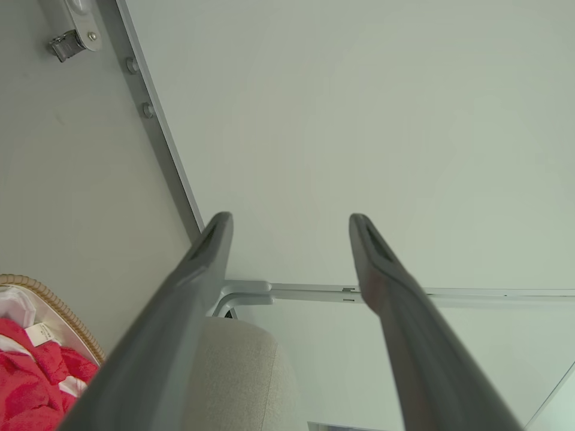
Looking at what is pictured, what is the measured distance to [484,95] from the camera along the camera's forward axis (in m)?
0.49

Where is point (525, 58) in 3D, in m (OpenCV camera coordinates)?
(0.375, -0.246, 0.445)

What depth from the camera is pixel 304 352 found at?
108.8cm

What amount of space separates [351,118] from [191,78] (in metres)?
0.32

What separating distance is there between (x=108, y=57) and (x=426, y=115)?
622 millimetres

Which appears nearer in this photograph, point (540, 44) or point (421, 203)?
point (540, 44)

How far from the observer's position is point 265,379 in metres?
0.58

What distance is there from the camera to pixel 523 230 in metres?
0.64

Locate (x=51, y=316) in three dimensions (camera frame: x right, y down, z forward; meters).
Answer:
(-0.277, 0.120, 0.336)

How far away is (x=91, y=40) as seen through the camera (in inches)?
17.50

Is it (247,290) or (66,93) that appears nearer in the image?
(66,93)

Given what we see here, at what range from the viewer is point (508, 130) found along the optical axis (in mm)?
517

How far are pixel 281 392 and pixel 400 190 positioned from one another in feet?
1.59

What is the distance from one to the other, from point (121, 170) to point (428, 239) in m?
0.70

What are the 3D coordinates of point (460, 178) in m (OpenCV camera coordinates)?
(0.348, -0.074, 0.592)

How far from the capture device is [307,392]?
4.118 ft

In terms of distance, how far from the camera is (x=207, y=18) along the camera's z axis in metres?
0.50

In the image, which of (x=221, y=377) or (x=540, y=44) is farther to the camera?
(x=221, y=377)

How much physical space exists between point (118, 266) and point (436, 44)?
70.8cm

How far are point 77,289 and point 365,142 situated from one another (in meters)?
0.59

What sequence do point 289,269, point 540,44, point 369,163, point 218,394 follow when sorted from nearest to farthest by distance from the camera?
point 540,44, point 218,394, point 369,163, point 289,269

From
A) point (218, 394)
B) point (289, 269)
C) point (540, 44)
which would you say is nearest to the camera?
point (540, 44)

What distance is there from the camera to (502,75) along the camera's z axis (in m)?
0.47
